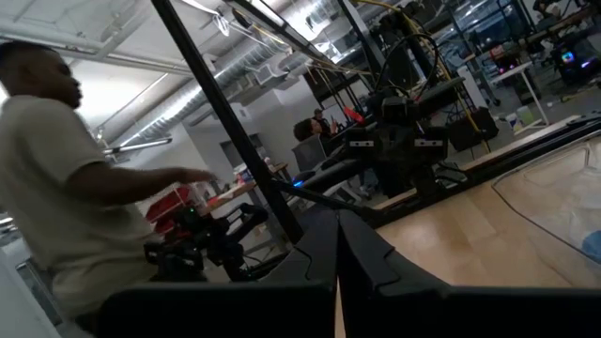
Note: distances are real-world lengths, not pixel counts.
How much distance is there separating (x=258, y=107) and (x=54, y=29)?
2.925 m

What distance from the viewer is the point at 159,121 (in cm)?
462.3

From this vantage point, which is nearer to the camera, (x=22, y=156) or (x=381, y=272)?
(x=381, y=272)

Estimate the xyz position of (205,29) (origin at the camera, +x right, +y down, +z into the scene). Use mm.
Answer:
(-1271, -1834, 3935)

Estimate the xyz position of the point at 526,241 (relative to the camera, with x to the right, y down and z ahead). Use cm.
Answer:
(30.6, 9.8, 41.1)

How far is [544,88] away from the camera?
370.0cm

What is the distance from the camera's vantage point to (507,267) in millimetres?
386

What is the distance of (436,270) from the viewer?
45.6 centimetres

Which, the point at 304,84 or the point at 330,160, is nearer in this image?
the point at 330,160

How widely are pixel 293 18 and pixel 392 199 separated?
4.053 metres

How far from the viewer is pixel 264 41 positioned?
4.385m

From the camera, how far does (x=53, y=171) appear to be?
0.840 metres

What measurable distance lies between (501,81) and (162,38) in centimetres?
430.4

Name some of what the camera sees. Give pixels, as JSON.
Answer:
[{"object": "person", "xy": [66, 189]}]

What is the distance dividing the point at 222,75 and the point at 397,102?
4.523 m

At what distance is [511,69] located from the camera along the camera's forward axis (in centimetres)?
374.3

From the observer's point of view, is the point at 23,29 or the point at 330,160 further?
the point at 23,29

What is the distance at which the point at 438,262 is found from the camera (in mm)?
474
